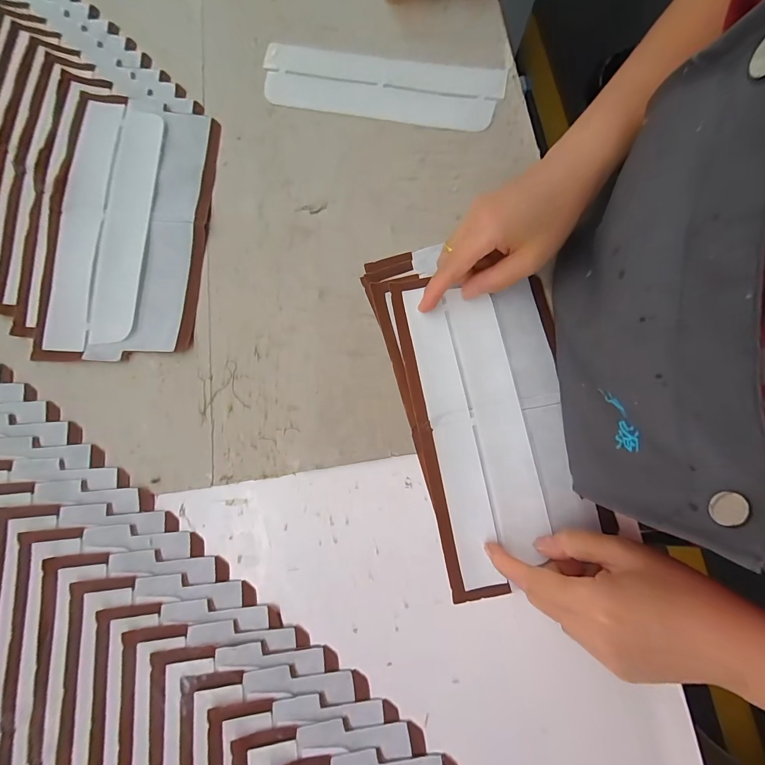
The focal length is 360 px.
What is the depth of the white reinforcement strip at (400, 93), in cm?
33.9
